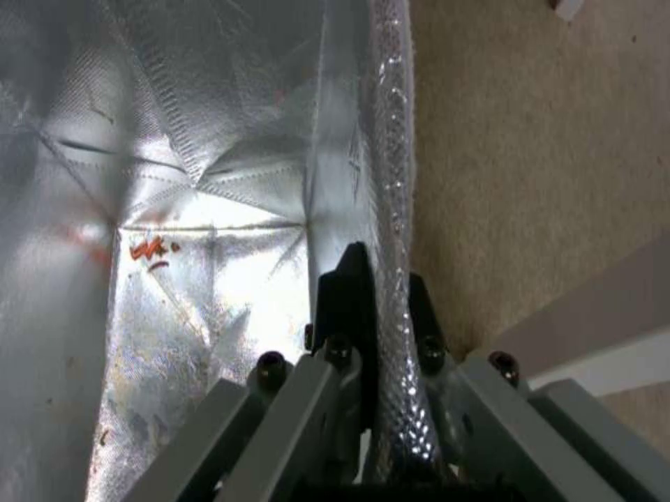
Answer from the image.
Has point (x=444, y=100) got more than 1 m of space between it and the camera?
no

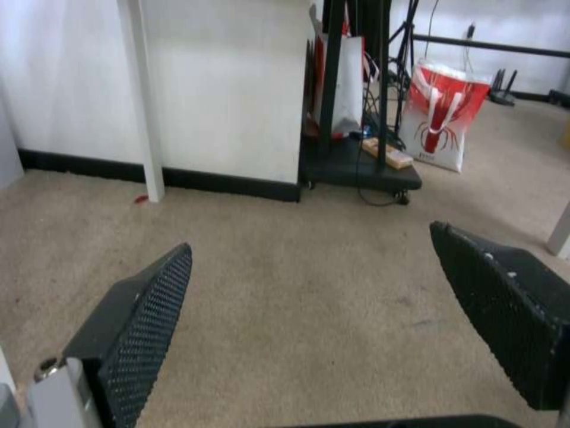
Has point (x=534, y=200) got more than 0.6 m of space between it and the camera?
yes

